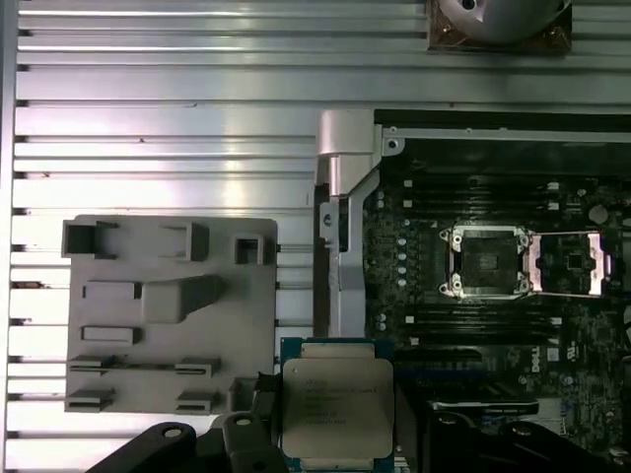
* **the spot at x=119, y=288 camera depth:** 402 millimeters
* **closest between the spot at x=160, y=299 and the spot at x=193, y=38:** the spot at x=160, y=299
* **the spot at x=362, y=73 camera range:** 429 millimeters
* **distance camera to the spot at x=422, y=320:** 401 millimeters
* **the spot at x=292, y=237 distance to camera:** 423 millimeters
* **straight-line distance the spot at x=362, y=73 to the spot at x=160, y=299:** 318 millimeters
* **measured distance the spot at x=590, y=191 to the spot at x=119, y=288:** 503 millimeters
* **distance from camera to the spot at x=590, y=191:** 408 millimeters
